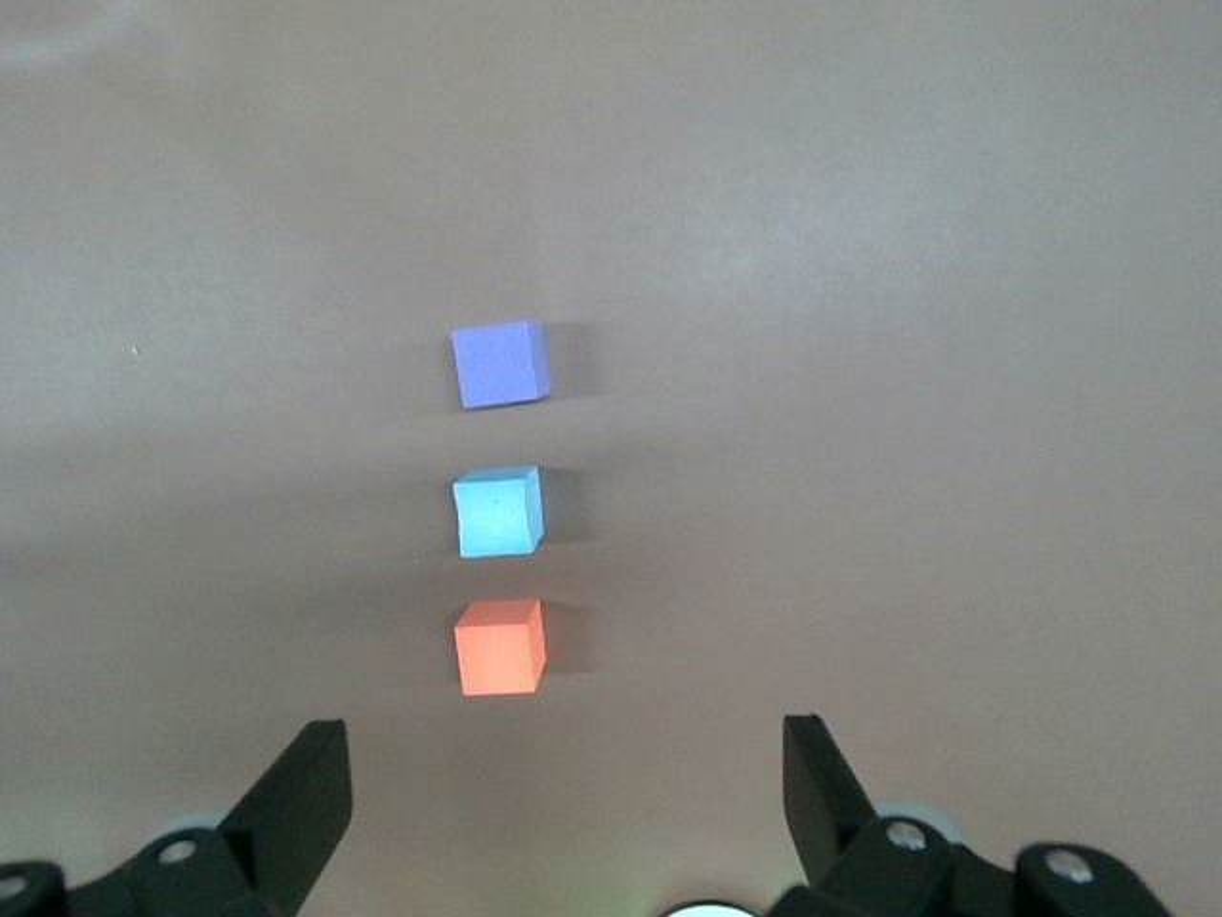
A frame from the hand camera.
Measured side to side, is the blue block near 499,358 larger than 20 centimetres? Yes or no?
No.
